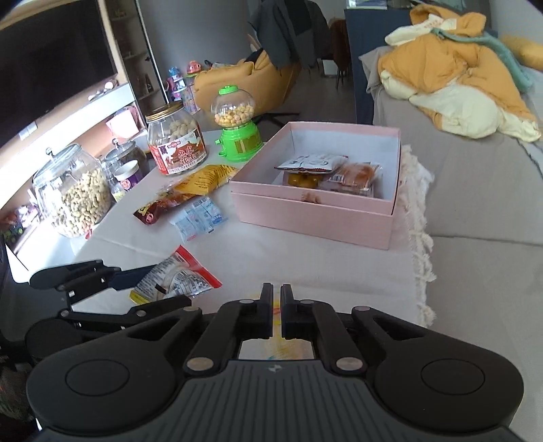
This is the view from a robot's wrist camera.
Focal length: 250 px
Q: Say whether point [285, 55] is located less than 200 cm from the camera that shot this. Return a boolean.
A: True
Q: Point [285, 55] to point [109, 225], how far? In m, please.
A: A straight line from point [285, 55] to point [109, 225] would be 1.296 m long.
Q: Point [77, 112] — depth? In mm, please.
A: Measured from the camera, point [77, 112] is 1458 mm away.
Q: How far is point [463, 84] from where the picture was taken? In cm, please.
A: The estimated depth of point [463, 84] from the camera is 55.3 cm.
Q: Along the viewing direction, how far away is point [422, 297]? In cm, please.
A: Point [422, 297] sits 21.9 cm from the camera.
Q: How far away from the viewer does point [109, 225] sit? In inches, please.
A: The distance from the camera to point [109, 225] is 16.7 in.
